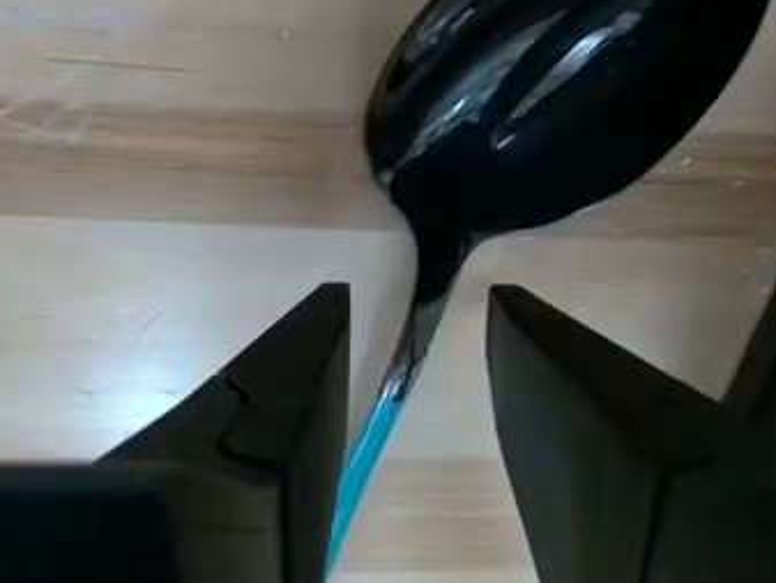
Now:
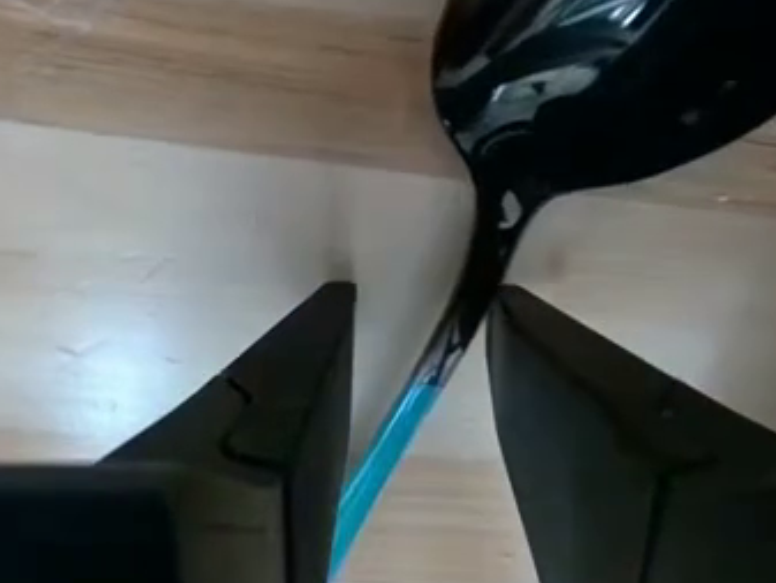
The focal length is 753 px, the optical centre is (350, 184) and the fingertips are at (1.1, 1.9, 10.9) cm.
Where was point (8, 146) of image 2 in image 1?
[18, 234]
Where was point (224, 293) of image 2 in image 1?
[209, 335]
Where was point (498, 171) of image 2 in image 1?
[432, 220]
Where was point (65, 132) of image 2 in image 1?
[65, 220]
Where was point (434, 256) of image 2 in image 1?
[385, 294]
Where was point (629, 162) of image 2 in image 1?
[543, 204]
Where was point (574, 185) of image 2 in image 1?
[499, 228]
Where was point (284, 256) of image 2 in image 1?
[256, 302]
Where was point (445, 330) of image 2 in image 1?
[405, 351]
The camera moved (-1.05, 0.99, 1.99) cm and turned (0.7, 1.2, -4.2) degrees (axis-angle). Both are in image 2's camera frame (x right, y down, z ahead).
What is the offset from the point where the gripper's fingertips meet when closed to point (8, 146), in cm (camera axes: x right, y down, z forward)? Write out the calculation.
In image 1: (18, 234)
Lens distortion: small
Corrected for the turn = (18, 234) rotated by (-0.7, -1.2, 4.2) degrees = (-4, 218)
Shift in y = 218 - 146 = 72 px
Pixels from centre = 218 - 184 = 34 px
Depth = (focal length · move down - pixels from centre · move ahead) / shift = (753 · 0.99 - 34 · 1.99) / 72 = (745.47 - 67.66) / 72 = 677.81 / 72 = 9.4 cm
Right of the camera = (x - centre x) · depth / focal length = (8 - 350) · 9.4 / 753 = -4.3 cm
Down from the camera = (y - centre y) · depth / focal length = (146 - 184) · 9.4 / 753 = -0.5 cm
From the fingertips = (right, down, depth) - fingertips = (-4.3, -0.5, 9.4) - (1.1, 1.9, 10.9) = (-5.4, -2.4, -1.5) cm
If I closed now, would that point be between the fingertips? no
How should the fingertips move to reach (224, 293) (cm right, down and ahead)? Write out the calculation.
In image 1: (209, 335)
Lens distortion: small
Corrected for the turn = (209, 335) rotated by (-0.7, -1.2, 4.2) degrees = (181, 334)
Shift in x = 181 - 224 = -43 px
Pixels from centre = 181 - 350 = -169 px
Depth = (focal length · move right - pixels from centre · move ahead) / shift = (753 · (-1.05) - (-169) · 1.99) / (-43) = (-790.65 - (-336.31)) / (-43) = -454.34 / (-43) = 10.6 cm
Right of the camera = (x - centre x) · depth / focal length = (224 - 350) · 10.6 / 753 = -1.8 cm
Down from the camera = (y - centre y) · depth / focal length = (293 - 184) · 10.6 / 753 = 1.5 cm
From the fingertips = (right, down, depth) - fingertips = (-1.8, 1.5, 10.6) - (1.1, 1.9, 10.9) = (-2.9, -0.4, -0.3) cm
If I closed now, would that point be between the fingertips? maybe
